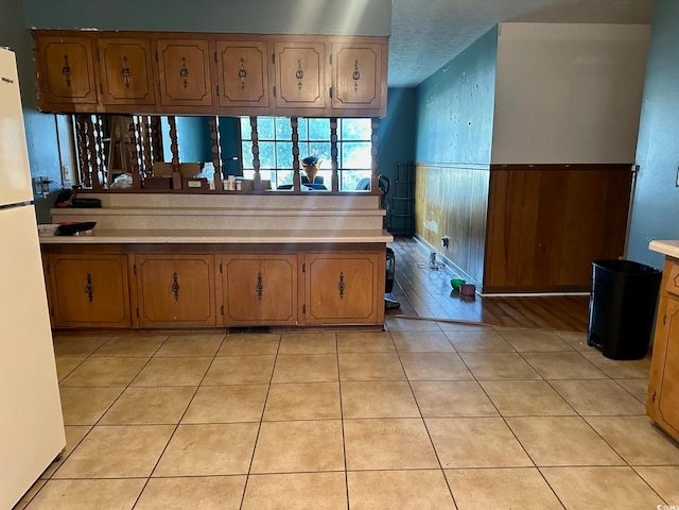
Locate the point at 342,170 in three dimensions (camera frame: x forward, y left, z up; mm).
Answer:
(9414, -53, 1697)

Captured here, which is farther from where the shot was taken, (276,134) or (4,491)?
(276,134)

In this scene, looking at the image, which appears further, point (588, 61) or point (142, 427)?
point (588, 61)

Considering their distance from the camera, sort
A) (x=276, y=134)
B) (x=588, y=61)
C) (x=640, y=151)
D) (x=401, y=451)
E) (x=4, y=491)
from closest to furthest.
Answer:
(x=4, y=491), (x=401, y=451), (x=640, y=151), (x=588, y=61), (x=276, y=134)

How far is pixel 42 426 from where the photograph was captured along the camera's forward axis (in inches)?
77.6

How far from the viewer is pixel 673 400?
220 centimetres

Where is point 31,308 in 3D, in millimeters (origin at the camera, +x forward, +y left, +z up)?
(1910, 1258, -219)

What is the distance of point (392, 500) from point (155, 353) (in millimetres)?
2125

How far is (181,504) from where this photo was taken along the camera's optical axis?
74.0 inches

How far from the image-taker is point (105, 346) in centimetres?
345

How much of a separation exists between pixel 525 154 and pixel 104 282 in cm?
401

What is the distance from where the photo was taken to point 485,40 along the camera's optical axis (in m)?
4.82

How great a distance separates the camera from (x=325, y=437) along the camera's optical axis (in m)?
2.33

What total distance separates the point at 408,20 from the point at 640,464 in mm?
3965

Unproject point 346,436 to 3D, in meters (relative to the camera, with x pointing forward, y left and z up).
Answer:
(2.34, -0.03, -0.90)

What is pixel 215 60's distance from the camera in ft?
11.6

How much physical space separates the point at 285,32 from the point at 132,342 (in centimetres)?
260

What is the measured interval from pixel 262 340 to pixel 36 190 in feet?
6.85

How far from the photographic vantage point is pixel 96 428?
2408 mm

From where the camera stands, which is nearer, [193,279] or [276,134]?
[193,279]

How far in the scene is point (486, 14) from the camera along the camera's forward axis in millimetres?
4188

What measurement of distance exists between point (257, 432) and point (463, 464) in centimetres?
101

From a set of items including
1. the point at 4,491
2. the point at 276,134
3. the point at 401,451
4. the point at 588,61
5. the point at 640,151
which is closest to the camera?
the point at 4,491
